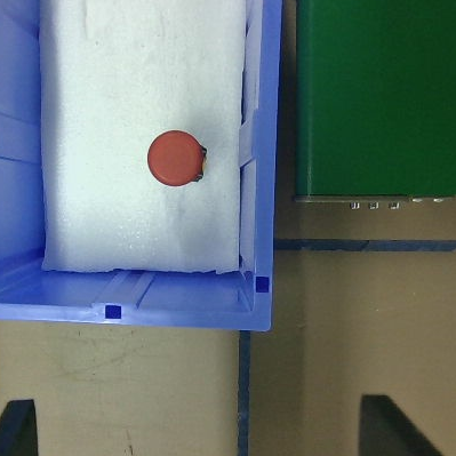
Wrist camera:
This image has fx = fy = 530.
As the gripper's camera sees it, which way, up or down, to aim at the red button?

up

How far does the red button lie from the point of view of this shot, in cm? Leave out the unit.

36.2

